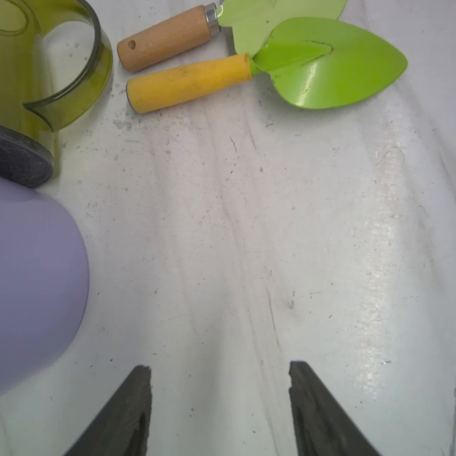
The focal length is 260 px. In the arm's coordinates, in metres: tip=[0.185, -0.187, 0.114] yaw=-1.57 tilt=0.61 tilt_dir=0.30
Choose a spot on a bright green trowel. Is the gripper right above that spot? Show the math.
Bright green trowel: at (328, 64)
Spot straight below the gripper: (237, 316)
Gap right in the picture ~ 0.067 m
Gap up in the picture ~ 0.162 m
Picture right, in the arm's axes = (cos(yaw), sin(yaw)) = (cos(-1.57), sin(-1.57)) = (0.001, -1.000)
Picture up, in the arm's axes = (-sin(yaw), cos(yaw)) = (1.000, 0.001)
Move = gap right * picture right + gap up * picture up = 0.067 * (0.001, -1.000) + 0.162 * (1.000, 0.001) = (0.162, -0.067) m
Target = tip + move = (0.185, -0.187) + (0.162, -0.067) = (0.347, -0.254) m
Distance to move = sqrt(0.162**2 + (-0.067)**2) = 0.175 m
Lined up (within 0.02 m)? 0.175 >= 0.02, so no
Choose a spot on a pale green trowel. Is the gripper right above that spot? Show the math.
Pale green trowel: at (252, 18)
Spot straight below the gripper: (237, 316)
Gap right in the picture ~ 0.018 m
Gap up in the picture ~ 0.210 m
Picture right, in the arm's axes = (cos(yaw), sin(yaw)) = (cos(-1.57), sin(-1.57)) = (0.001, -1.000)
Picture up, in the arm's axes = (-sin(yaw), cos(yaw)) = (1.000, 0.001)
Move = gap right * picture right + gap up * picture up = 0.018 * (0.001, -1.000) + 0.210 * (1.000, 0.001) = (0.210, -0.018) m
Target = tip + move = (0.185, -0.187) + (0.210, -0.018) = (0.395, -0.205) m
Distance to move = sqrt(0.210**2 + (-0.018)**2) = 0.211 m
Lined up (within 0.02 m)? 0.211 >= 0.02, so no
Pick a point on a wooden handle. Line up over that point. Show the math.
Wooden handle: at (156, 91)
Spot straight below the gripper: (237, 316)
Gap right in the picture ~ -0.055 m
Gap up in the picture ~ 0.159 m
Picture right, in the arm's axes = (cos(yaw), sin(yaw)) = (cos(-1.57), sin(-1.57)) = (0.001, -1.000)
Picture up, in the arm's axes = (-sin(yaw), cos(yaw)) = (1.000, 0.001)
Move = gap right * picture right + gap up * picture up = -0.055 * (0.001, -1.000) + 0.159 * (1.000, 0.001) = (0.159, 0.055) m
Target = tip + move = (0.185, -0.187) + (0.159, 0.055) = (0.344, -0.132) m
Distance to move = sqrt(0.159**2 + 0.055**2) = 0.168 m
Already lined up (within 0.02 m)? 0.168 >= 0.02, so no
